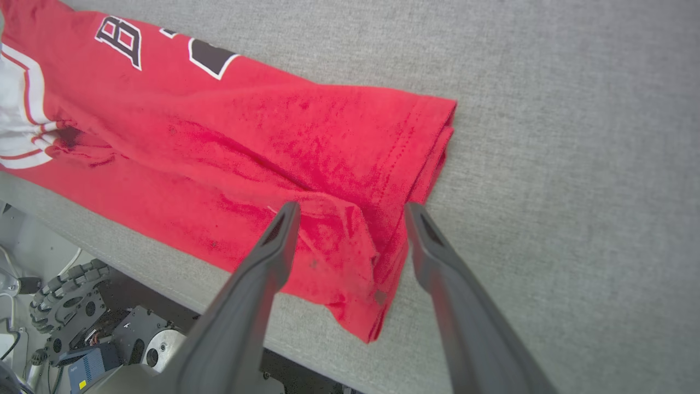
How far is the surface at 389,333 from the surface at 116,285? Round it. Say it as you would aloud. fifty-two centimetres
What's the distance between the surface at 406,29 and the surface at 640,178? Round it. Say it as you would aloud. fourteen centimetres
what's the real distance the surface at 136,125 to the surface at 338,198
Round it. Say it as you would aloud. sixteen centimetres
